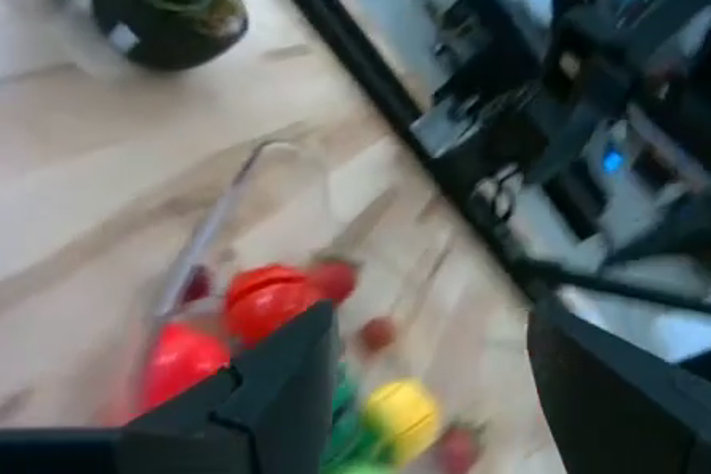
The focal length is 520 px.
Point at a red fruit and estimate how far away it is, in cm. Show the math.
Position in the image: (336, 273)
Endpoints: (322, 262), (352, 293)
Size in the image = sqrt((352 - 322)^2 + (293 - 262)^2) = 43 px
True size ≈ 3.1 cm
Distance = focal length * true size / size in the image = 520 * 3.1 / 43 = 37.5 cm
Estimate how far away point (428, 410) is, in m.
0.326
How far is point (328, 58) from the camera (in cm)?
58.4
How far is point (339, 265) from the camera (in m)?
0.371
